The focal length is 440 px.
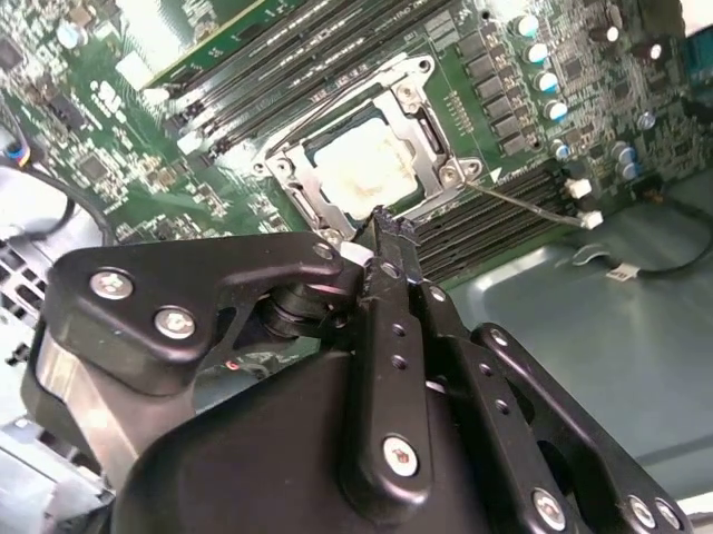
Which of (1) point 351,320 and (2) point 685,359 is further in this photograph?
(2) point 685,359

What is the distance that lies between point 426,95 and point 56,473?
0.892 feet

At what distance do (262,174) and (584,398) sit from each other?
0.179 m

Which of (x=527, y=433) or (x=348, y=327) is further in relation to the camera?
(x=348, y=327)

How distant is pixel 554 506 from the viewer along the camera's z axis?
0.216 feet

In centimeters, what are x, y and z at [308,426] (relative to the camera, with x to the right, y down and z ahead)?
(-0.7, 2.5, 6.8)

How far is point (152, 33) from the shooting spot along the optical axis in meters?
0.194

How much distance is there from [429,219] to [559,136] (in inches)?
2.99

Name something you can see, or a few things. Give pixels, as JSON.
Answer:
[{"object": "thin wire lever", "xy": [536, 209]}]

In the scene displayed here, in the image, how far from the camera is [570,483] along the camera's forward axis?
9.0 cm

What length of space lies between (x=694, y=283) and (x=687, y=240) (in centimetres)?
2.6

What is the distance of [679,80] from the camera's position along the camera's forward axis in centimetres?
20.2

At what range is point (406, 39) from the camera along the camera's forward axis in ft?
0.637

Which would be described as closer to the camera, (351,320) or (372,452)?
(372,452)

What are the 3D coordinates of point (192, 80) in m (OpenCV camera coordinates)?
(-0.073, -0.083, 0.197)

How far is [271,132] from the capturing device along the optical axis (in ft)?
0.706

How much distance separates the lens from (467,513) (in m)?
0.066

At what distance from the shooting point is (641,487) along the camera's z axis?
0.084 metres
